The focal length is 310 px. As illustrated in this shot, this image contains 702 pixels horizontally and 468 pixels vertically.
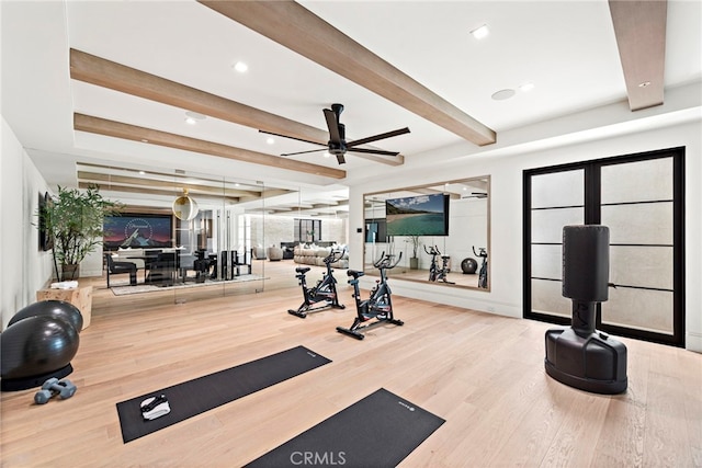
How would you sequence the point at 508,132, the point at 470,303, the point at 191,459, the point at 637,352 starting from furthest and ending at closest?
1. the point at 470,303
2. the point at 508,132
3. the point at 637,352
4. the point at 191,459

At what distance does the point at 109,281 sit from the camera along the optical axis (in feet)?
21.0

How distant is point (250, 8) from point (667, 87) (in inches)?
161

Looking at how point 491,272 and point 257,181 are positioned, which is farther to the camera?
point 257,181

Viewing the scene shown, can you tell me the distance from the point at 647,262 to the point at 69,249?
8162 millimetres

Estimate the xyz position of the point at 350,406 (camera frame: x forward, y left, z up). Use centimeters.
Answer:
(236, 0, -132)

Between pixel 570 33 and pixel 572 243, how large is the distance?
5.79 ft

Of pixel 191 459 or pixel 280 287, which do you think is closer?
pixel 191 459

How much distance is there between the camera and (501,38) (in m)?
2.43

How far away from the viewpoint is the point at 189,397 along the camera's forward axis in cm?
248

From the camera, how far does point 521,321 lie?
4.65m

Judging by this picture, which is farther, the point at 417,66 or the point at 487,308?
the point at 487,308

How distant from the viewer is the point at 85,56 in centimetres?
260

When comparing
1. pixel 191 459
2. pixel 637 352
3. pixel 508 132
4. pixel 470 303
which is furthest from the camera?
pixel 470 303

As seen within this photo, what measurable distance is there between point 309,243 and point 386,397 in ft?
30.6

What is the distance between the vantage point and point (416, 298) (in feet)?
20.6

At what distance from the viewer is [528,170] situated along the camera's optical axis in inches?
190

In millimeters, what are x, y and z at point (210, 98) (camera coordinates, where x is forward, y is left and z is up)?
(3352, 1540, 1486)

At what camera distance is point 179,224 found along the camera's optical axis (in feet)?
20.0

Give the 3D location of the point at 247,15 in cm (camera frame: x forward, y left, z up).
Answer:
(189, 64, 134)

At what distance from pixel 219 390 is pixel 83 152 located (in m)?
4.21

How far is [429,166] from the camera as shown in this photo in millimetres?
5648

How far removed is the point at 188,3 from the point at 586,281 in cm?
385
